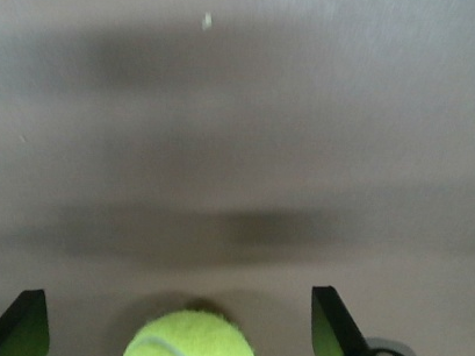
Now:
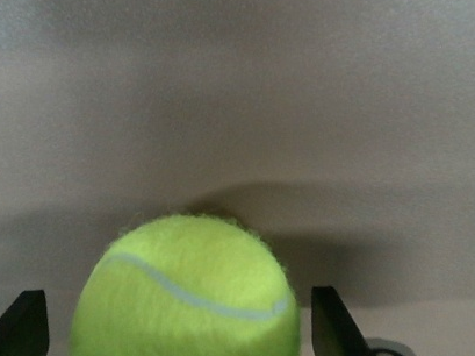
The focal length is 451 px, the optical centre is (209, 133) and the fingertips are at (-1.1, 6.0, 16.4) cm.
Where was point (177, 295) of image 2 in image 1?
out of view
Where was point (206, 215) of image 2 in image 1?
[204, 311]
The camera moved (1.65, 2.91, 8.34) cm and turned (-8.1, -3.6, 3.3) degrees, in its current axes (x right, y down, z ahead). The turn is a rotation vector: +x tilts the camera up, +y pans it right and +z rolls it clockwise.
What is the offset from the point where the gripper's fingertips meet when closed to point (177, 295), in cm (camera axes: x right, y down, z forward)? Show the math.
Match in image 1: out of view, so can't triangulate
Estimated depth ≈ 11.3 cm
Right of the camera = (x - centre x) · depth / focal length = (177 - 209) · 11.3 / 451 = -0.8 cm
Down from the camera = (y - centre y) · depth / focal length = (295 - 133) · 11.3 / 451 = 4.1 cm
Offset = (right, down, depth) - fingertips = (-0.8, 4.1, 11.3) - (-1.1, 6.0, 16.4) = (0.3, -1.9, -5.1) cm
Between the fingers? no
